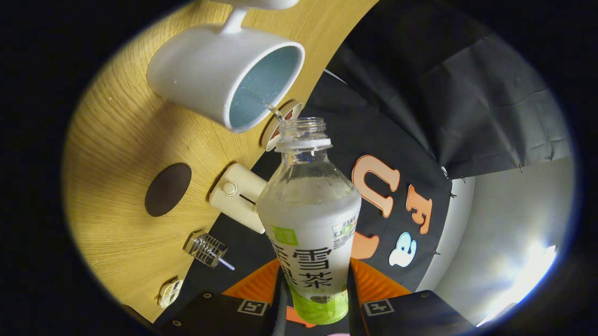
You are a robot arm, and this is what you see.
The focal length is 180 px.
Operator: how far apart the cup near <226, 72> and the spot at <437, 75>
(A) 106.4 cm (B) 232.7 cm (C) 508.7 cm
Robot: A
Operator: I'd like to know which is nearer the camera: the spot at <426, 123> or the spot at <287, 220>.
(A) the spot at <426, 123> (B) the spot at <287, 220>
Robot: B
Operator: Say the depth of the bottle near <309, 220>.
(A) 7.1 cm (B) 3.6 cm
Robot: A
